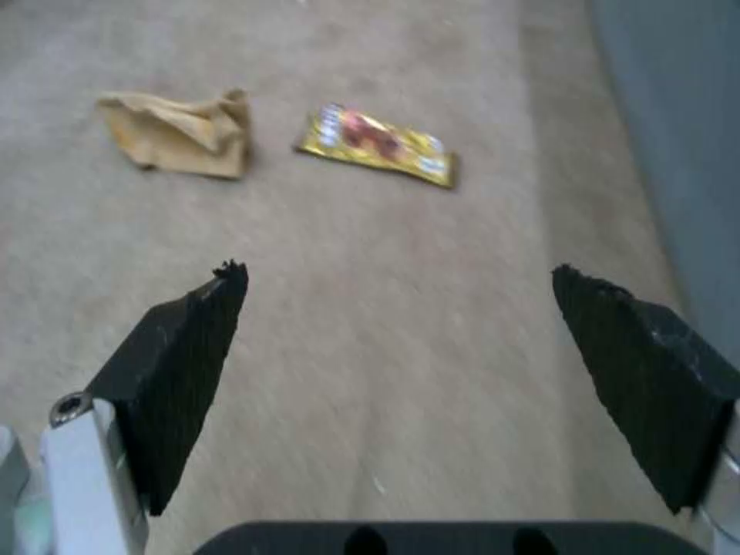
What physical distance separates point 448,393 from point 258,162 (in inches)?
12.54

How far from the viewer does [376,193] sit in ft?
1.455

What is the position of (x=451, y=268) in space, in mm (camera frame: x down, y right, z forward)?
(-8, 82, 384)

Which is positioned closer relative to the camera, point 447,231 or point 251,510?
point 251,510

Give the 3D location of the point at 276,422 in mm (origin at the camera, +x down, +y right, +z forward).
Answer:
(87, -76, 303)

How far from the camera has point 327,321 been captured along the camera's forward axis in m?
0.352

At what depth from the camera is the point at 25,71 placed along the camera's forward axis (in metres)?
0.589

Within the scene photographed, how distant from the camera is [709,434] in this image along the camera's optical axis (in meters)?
0.072

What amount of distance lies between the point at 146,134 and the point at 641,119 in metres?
0.617

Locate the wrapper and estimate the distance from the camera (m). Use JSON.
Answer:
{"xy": [378, 147], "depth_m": 0.476}

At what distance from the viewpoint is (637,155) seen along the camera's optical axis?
18.78 inches

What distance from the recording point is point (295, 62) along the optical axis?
60.5 cm

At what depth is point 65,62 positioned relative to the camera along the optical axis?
0.606 m

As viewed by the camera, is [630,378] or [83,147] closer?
[630,378]

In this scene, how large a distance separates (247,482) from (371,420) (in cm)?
9.9

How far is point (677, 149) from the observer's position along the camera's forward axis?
38.4 cm

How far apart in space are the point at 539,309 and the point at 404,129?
24.6cm

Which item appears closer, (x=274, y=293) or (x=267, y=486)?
(x=267, y=486)
